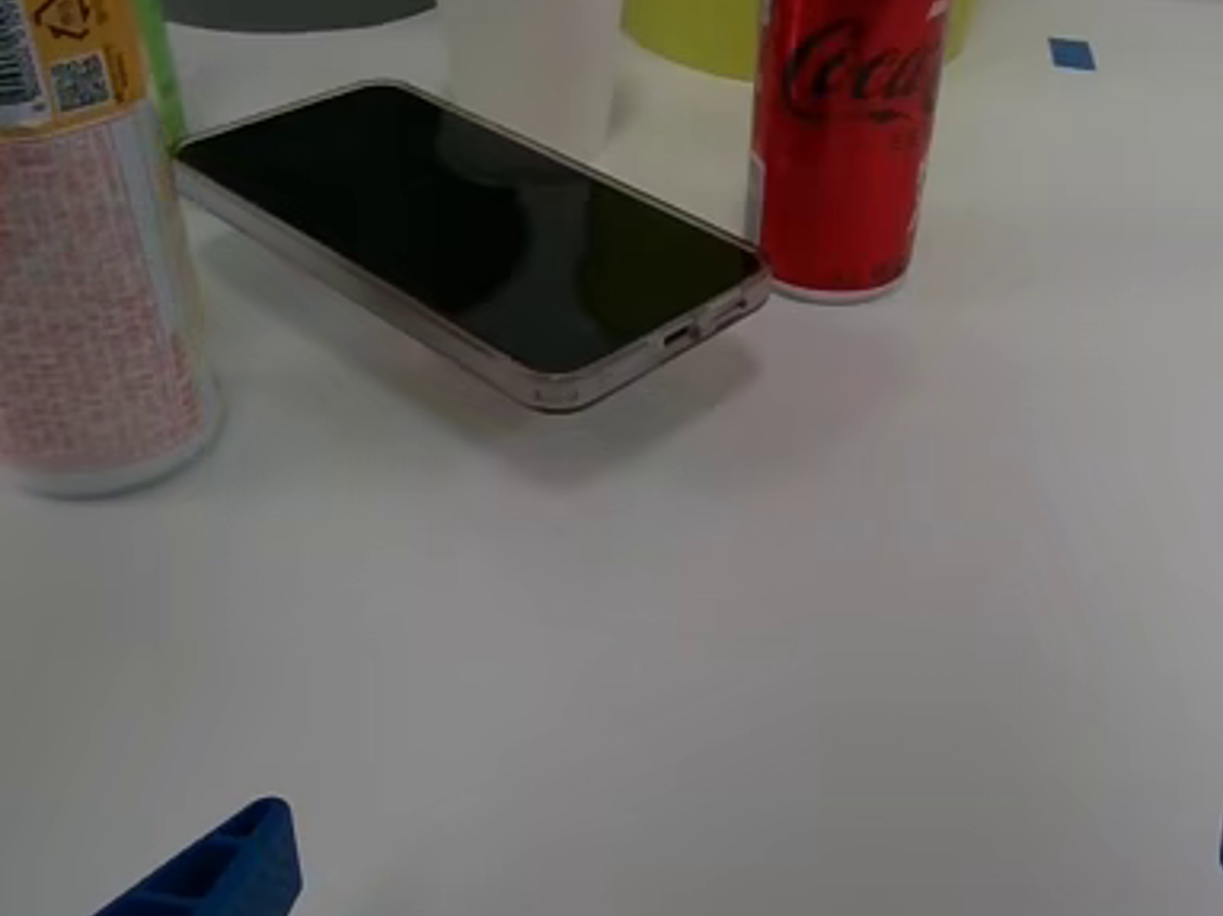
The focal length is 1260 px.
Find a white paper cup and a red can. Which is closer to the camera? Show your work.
White paper cup: at (528, 1), depth ~ 38.8 cm
Red can: at (854, 100), depth ~ 33.5 cm
Depths: 33.5 < 38.8
Answer: red can
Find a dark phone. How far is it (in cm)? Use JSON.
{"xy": [477, 234], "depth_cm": 31.5}
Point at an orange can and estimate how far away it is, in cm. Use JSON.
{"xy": [81, 170], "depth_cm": 23.9}
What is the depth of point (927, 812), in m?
0.233
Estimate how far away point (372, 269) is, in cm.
29.7
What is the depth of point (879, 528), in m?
0.296
